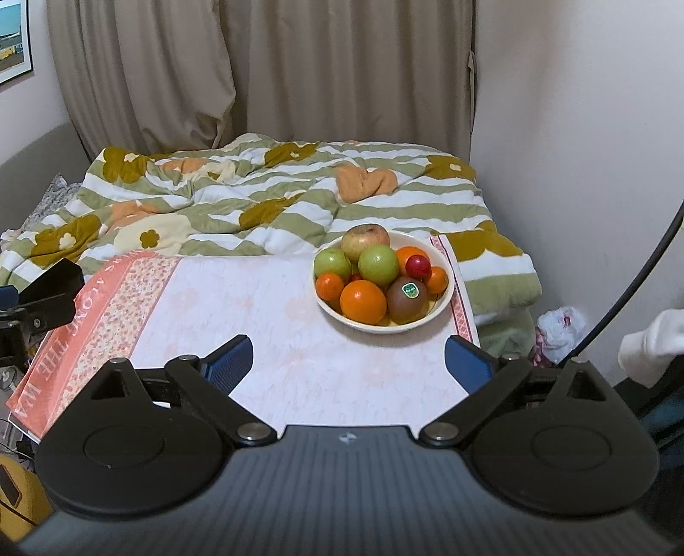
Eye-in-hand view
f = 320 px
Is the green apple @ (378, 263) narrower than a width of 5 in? Yes
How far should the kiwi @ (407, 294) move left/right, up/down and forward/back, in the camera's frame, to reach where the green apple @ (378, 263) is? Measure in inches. 1.3 in to the left, then 1.5 in up, then 0.6 in forward
